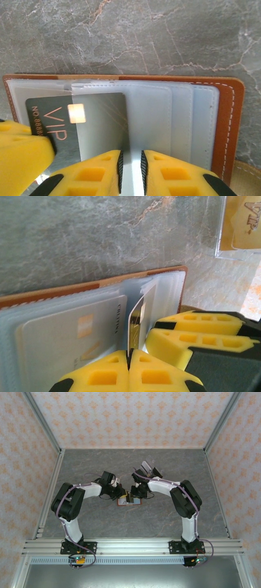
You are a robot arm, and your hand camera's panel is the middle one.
Guess how far the pale credit card @ (69,336) is from the lens. Approximately 0.08 meters
Guess how far the surface at (49,378) is from the lens. Approximately 0.08 meters
Guess how far the surface at (30,298) is from the lens. Approximately 0.07 meters
Guess how far the surface at (253,357) is from the lens. Approximately 0.09 meters
Guess how far the surface at (247,293) is from the lens. Approximately 0.56 meters
Guess how far the surface at (57,334) is from the lens. Approximately 0.07 meters
